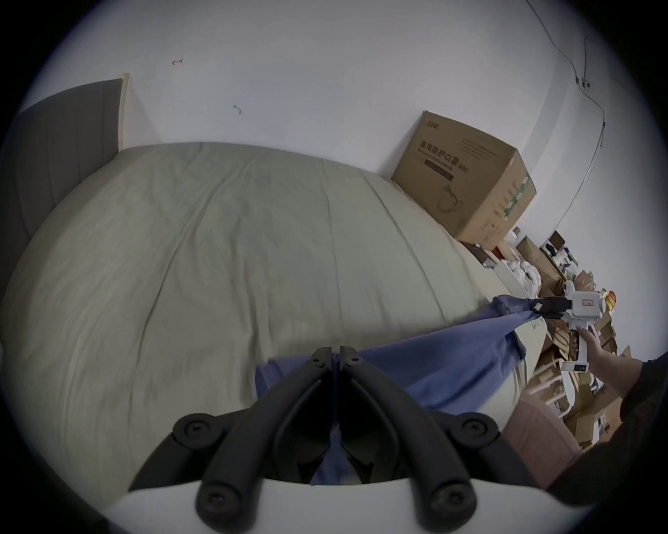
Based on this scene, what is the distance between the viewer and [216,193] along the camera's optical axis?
0.38m

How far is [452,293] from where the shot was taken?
420mm

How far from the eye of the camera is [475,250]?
2.591 feet

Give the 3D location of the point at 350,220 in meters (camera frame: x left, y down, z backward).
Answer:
(-0.041, -0.118, -0.484)

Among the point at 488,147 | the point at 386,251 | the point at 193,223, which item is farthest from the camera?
the point at 488,147

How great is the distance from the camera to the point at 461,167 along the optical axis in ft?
2.28

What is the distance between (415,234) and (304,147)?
2.221 feet

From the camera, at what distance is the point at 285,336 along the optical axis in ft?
0.72

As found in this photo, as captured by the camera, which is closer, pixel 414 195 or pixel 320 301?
pixel 320 301

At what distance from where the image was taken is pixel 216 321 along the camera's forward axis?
7.85 inches

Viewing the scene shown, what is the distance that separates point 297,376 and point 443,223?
0.93 metres

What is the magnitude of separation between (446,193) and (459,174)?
11.0 cm

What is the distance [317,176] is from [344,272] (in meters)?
0.47

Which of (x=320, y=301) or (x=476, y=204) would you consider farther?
(x=476, y=204)

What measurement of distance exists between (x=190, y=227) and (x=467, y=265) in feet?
2.56

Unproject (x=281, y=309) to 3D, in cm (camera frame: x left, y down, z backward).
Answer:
(6.7, 5.4, -24.4)

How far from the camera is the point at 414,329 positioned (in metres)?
0.30

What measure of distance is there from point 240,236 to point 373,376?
31.0 centimetres

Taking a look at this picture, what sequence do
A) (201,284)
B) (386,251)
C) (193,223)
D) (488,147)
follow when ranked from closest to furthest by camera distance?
(201,284), (193,223), (386,251), (488,147)

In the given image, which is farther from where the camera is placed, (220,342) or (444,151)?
(444,151)

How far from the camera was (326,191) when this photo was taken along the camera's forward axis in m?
0.57

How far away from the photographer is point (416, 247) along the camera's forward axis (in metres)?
0.51

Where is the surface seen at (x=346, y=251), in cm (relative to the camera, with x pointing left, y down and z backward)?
(-2.3, -3.2, -38.1)
